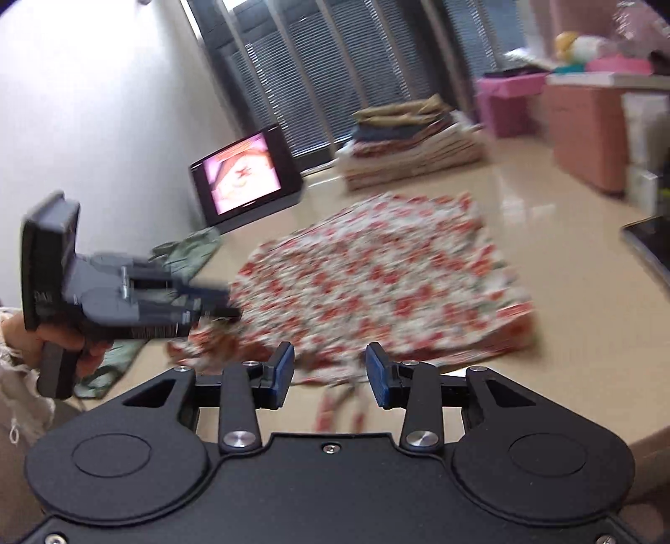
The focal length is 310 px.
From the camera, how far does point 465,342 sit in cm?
19.3

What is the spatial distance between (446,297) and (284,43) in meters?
0.90

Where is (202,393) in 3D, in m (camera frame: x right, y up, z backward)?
(-0.039, -0.037, -0.085)

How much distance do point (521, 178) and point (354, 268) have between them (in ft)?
0.97

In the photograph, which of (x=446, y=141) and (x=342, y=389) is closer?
(x=342, y=389)

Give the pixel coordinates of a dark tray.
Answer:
(649,247)

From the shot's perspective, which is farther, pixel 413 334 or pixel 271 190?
pixel 271 190

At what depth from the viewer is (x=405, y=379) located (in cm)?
9.6

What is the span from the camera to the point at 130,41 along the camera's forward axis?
23.17 inches

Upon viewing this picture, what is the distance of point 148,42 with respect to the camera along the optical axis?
2.157 ft

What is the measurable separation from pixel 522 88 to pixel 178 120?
3.018 feet

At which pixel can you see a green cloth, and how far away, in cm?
[188,255], 61.7 cm

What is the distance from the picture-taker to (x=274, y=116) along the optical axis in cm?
89.3

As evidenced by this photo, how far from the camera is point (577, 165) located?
31.1 cm

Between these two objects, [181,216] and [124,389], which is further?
[181,216]

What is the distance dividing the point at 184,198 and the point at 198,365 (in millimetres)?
669

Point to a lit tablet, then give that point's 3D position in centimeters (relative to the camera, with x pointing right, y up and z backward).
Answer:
(247, 171), at (-21.7, 26.3, -76.9)

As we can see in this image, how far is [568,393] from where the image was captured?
0.13 meters

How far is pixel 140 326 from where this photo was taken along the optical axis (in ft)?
0.60

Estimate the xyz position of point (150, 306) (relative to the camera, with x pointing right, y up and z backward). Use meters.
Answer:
(-0.139, -0.027, -0.213)
